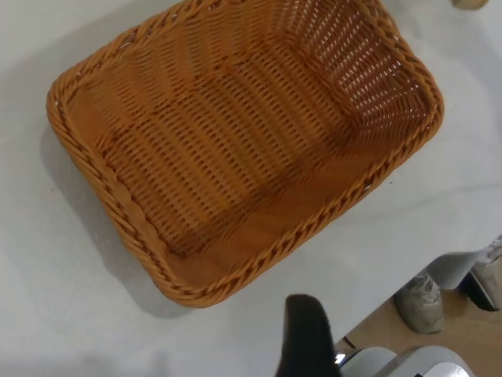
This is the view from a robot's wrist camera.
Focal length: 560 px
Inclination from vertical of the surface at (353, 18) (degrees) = 10
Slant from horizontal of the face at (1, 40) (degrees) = 0
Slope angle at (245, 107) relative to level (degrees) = 3
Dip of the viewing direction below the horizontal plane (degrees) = 66
